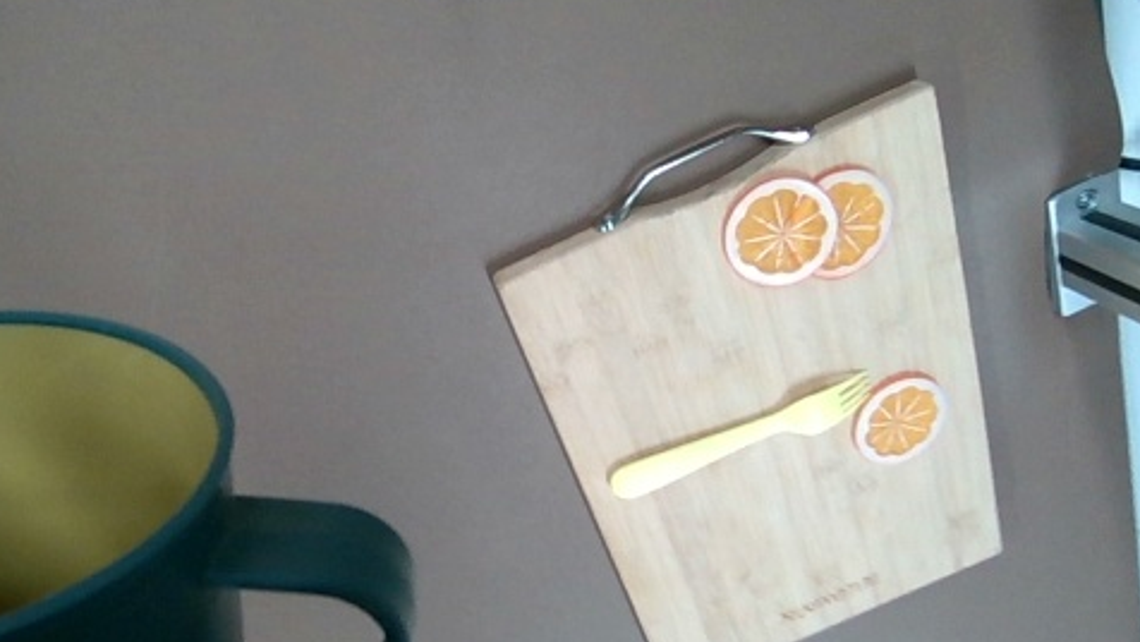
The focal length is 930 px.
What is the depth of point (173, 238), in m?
0.45
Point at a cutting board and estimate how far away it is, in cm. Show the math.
Position in the image: (647, 343)
Endpoints: (578, 482), (966, 313)
Size in pixels = √((966 - 578)² + (482 - 313)²) = 423 px
True size ≈ 23.9 cm
Distance = focal length × true size / size in pixels = 930 × 23.9 / 423 = 52.5 cm
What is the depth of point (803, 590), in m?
0.60
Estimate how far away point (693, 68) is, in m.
0.45
